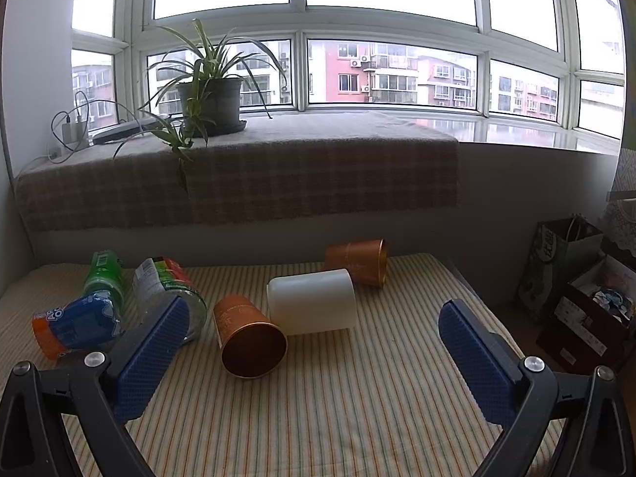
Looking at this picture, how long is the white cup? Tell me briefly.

Around 10 cm long.

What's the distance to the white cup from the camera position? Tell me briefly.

32 cm from the camera.

